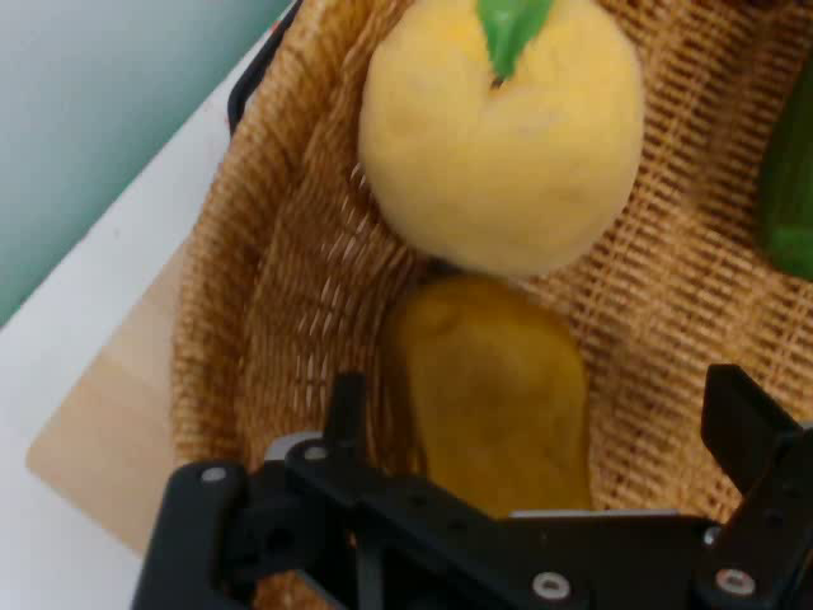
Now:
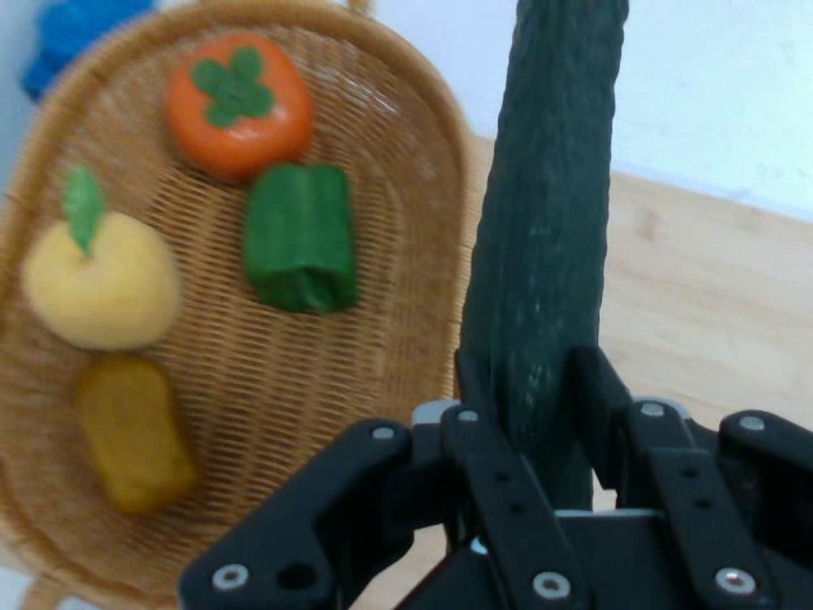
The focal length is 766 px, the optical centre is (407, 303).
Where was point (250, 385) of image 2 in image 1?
[681, 393]
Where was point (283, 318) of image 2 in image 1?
[767, 280]
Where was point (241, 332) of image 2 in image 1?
[681, 285]
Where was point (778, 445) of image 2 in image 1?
out of view
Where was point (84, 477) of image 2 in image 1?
hidden
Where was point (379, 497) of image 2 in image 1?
moved
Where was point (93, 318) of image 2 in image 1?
[486, 209]
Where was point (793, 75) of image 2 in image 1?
out of view
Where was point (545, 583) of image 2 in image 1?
on the gripper
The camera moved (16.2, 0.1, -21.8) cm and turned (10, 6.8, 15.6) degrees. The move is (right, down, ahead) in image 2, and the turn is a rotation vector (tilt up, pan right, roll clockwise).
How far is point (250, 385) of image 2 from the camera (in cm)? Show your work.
Same point in image 1: (681, 393)
Lens distortion: small
With the camera's turn undone = (681, 393) rotated by (-10, -6.8, -15.6) degrees = (621, 460)
Disparity in x = 621 − 250 = 371 px
Pixels from centre = 621 − 407 = 214 px
Depth = (focal length × move right − pixels from centre × move ahead) ÷ disparity = (766 × 16.2 − 214 × (-21.8)) ÷ 371 = (12409.2 − (-4665.2)) ÷ 371 = 17074.4 ÷ 371 = 46.0 cm
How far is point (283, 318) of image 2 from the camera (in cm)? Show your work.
Same point in image 1: (767, 280)
Lens distortion: small
With the camera's turn undone = (767, 280) rotated by (-10, -6.8, -15.6) degrees = (661, 331)
Disparity in x = 661 − 283 = 378 px
Pixels from centre = 661 − 407 = 254 px
Depth = (focal length × move right − pixels from centre × move ahead) ÷ disparity = (766 × 16.2 − 254 × (-21.8)) ÷ 378 = (12409.2 − (-5537.2)) ÷ 378 = 17946.4 ÷ 378 = 47.5 cm
